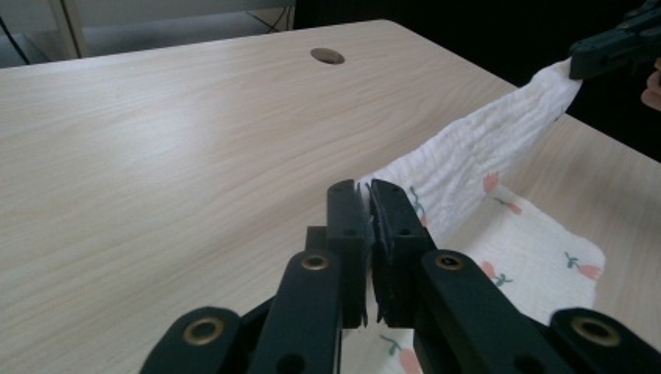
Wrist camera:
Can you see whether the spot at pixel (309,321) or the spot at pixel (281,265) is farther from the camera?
the spot at pixel (281,265)
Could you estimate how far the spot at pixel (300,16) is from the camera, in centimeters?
That's 141.1 cm.
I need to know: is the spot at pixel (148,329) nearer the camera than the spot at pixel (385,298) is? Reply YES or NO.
NO
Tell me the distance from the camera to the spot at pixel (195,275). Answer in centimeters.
Roughly 20.6 cm.
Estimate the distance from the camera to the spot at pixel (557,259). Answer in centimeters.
The spot at pixel (557,259) sits about 28.5 cm away.
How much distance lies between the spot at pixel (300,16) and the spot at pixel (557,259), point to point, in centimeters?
Somewhere around 140.5 cm.
